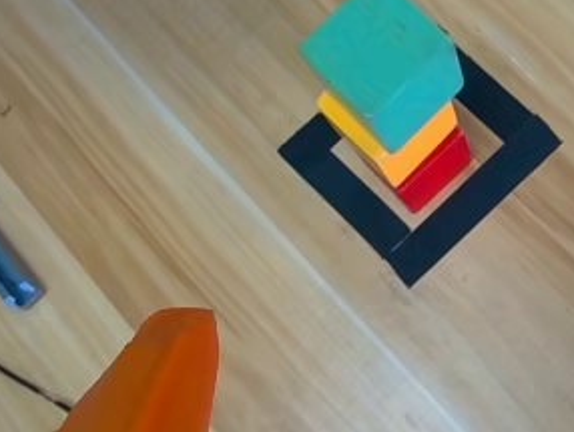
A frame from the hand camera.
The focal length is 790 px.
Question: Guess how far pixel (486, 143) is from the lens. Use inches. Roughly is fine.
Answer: About 15 inches.

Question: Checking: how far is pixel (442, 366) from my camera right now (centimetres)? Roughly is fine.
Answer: About 36 centimetres.

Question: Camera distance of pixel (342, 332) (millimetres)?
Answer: About 383 millimetres.

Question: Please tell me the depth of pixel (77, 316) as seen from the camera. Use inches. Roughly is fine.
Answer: About 17 inches.

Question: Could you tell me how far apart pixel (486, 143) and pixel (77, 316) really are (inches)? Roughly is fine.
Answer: About 9 inches.

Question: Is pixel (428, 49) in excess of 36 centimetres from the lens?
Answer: No.

